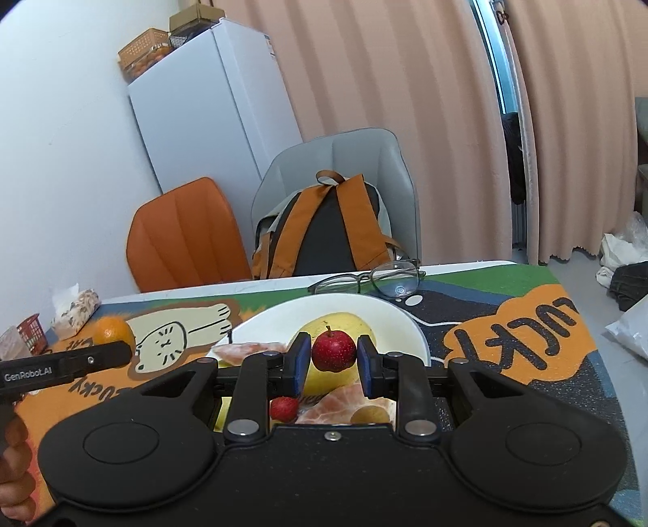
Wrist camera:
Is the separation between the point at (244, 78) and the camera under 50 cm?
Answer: No
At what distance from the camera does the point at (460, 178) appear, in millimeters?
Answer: ~1263 mm
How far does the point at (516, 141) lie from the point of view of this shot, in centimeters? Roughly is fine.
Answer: ~118 cm
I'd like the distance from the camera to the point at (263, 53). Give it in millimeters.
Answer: ~1029 mm
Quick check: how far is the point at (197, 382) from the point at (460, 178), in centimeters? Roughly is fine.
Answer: ~141 cm
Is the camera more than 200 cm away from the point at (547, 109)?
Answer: No
